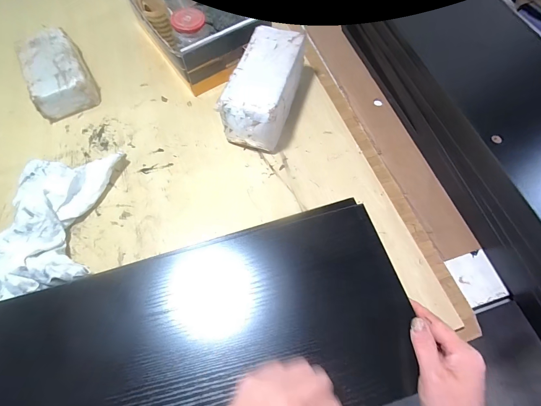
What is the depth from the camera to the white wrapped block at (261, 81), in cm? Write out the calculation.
Edges: (279, 28), (240, 144)
Actual size across the line of sight ~ 23.2 cm
Size in pixels = sqrt((279 - 240)**2 + (144 - 28)**2) = 122 px
Focal length ~ 290 px
Distance = focal length * actual size / size in pixels = 290 * 23.2 / 122 = 55.1 cm
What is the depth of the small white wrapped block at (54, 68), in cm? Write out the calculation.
Edges: (35, 34), (75, 114)
Actual size across the line of sight ~ 18.6 cm
Size in pixels = sqrt((75 - 35)**2 + (114 - 34)**2) = 89 px
Distance = focal length * actual size / size in pixels = 290 * 18.6 / 89 = 60.6 cm
